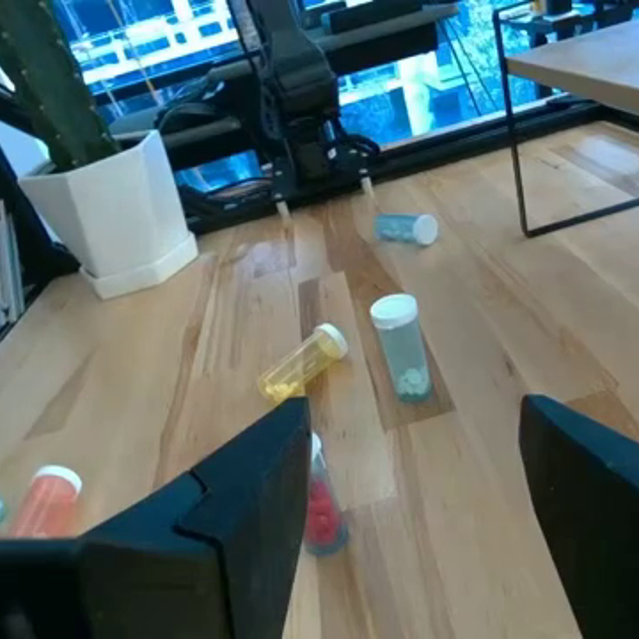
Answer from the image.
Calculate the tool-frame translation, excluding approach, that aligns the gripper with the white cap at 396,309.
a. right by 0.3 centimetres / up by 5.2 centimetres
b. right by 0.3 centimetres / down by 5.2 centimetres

b. right by 0.3 centimetres / down by 5.2 centimetres

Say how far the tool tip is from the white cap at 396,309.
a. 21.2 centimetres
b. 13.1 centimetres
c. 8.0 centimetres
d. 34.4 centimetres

a. 21.2 centimetres

